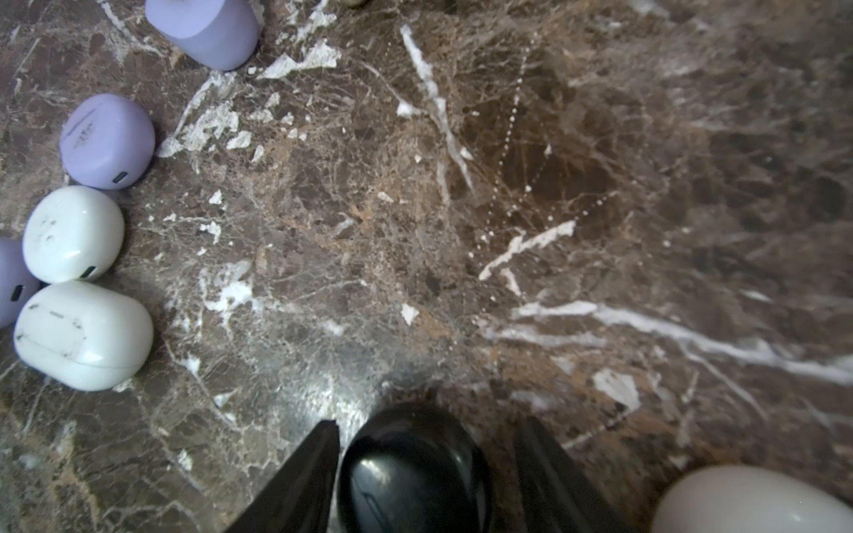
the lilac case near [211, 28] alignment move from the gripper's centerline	left: 103 mm, up: 120 mm
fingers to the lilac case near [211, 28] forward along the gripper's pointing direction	113 mm
